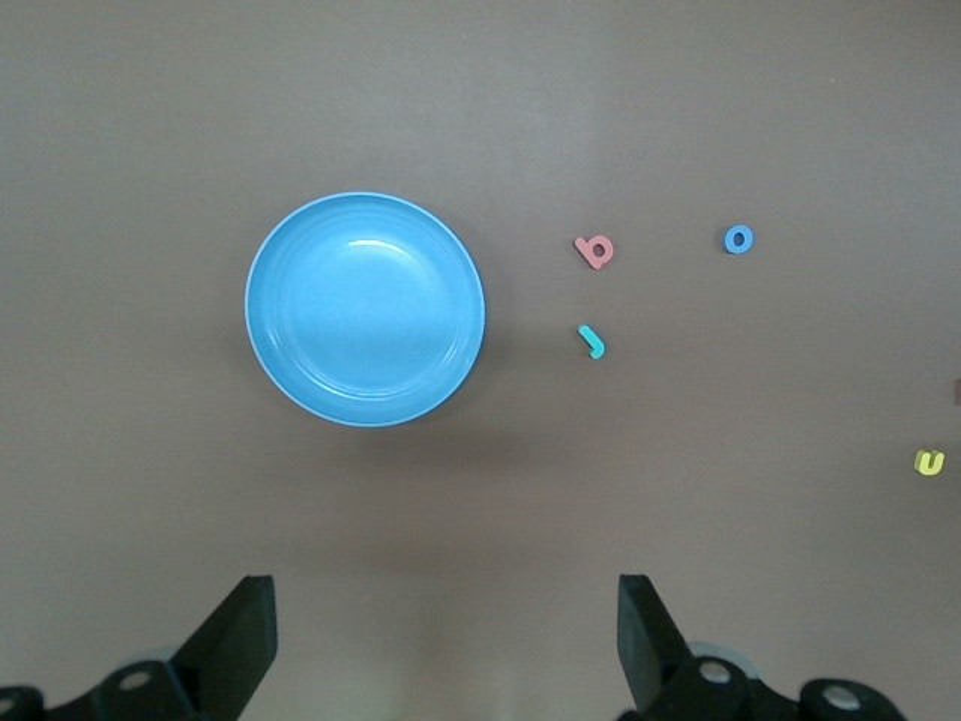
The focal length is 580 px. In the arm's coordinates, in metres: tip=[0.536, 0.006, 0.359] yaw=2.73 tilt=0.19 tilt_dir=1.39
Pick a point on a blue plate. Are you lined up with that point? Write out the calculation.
Blue plate: pixel (365, 301)
Going straight down, the gripper lands at: (453, 326)
Gap right in the image ≈ -0.075 m
Gap up in the image ≈ 0.024 m
Image right, in the arm's axes = (cos(yaw), sin(yaw)) = (cos(2.73), sin(2.73)) = (-0.916, 0.400)
Image up, in the arm's axes = (-sin(yaw), cos(yaw)) = (-0.400, -0.916)
Move = gap right × image right + gap up × image up = -0.075 × (-0.916, 0.400) + 0.024 × (-0.400, -0.916) = (0.059, -0.052) m
Goal = tip + move = (0.536, 0.006) + (0.059, -0.052) = (0.595, -0.046) m
Distance to move = √(0.059² + (-0.052)²) = 0.079 m
Lined up (within 0.02 m)? 0.079 ≥ 0.02, so no
